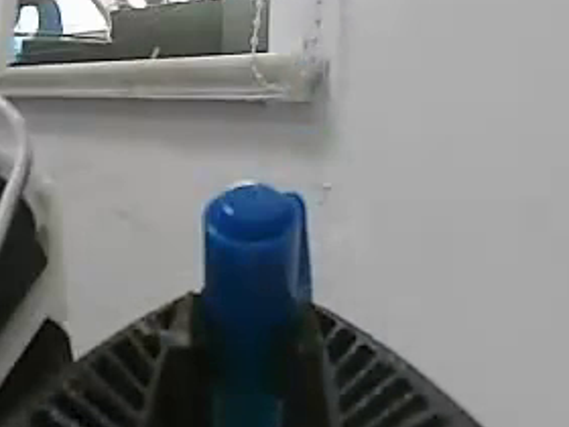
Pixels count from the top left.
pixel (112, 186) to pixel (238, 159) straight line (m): 0.163
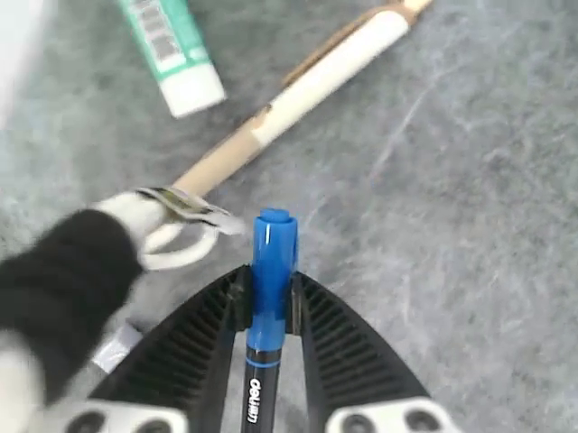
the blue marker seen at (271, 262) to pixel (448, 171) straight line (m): 0.081
